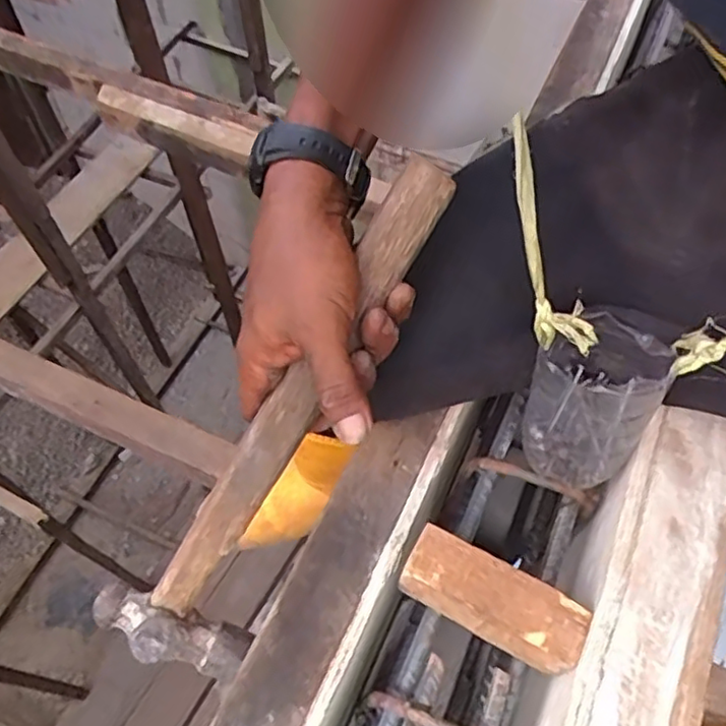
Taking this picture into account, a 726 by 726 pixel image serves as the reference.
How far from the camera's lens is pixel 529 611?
36.4 cm

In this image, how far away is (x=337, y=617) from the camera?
384mm

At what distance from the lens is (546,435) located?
0.410 m

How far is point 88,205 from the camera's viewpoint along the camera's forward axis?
8.324 feet

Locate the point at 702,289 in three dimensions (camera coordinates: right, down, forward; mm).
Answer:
(182, -40, 361)

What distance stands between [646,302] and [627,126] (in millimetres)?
100

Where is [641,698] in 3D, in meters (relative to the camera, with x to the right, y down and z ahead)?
(0.138, 0.166, 0.333)

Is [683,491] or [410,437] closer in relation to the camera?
[683,491]

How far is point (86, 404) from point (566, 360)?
28.09 inches

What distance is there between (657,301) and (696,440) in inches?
3.92

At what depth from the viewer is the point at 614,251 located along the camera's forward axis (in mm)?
368

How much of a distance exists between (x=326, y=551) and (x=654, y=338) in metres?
0.226

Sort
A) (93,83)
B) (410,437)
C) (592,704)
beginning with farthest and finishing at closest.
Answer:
(93,83) → (410,437) → (592,704)

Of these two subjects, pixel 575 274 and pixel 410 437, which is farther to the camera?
pixel 410 437

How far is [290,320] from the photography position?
330 mm

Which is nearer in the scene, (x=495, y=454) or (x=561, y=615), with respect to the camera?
(x=561, y=615)

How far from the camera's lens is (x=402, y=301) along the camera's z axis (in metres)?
0.356

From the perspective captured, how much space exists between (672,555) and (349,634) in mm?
185

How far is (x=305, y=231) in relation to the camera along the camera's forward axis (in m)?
0.333

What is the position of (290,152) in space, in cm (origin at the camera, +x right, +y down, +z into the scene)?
(-3.7, -10.7, 34.0)

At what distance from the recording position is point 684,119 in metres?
0.366

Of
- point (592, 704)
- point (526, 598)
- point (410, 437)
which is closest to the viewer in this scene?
point (592, 704)

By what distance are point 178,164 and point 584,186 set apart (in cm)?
245.7
